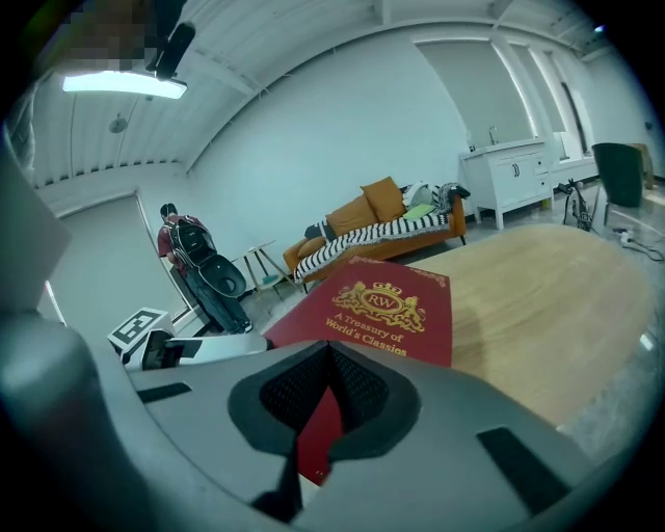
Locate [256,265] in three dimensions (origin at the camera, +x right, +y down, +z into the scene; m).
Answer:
(-1.196, 0.035, 2.341)

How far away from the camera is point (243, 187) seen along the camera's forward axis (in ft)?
6.625

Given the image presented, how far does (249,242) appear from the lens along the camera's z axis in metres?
2.351

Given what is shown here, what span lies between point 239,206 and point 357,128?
1978mm

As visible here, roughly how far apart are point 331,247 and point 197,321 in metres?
2.273

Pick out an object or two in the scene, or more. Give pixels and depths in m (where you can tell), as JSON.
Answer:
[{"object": "orange sofa", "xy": [400, 247], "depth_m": 1.239}, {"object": "person", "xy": [191, 260], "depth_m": 1.078}, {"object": "book", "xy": [391, 307]}]

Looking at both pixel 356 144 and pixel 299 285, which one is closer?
pixel 356 144

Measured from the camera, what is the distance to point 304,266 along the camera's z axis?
61.33 inches

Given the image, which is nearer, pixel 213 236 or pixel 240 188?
pixel 240 188

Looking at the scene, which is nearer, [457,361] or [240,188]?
[457,361]

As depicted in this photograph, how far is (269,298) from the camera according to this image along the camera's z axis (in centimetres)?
206.6

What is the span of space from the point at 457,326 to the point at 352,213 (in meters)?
1.586

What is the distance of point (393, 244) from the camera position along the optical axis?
4.060ft

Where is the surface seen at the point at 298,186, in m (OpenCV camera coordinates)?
(-0.421, -0.985, 1.867)

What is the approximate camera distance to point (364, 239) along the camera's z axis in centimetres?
136.0

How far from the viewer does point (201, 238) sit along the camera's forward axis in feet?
3.907

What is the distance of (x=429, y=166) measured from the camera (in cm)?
141.2

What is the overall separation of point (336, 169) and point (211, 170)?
6.993ft
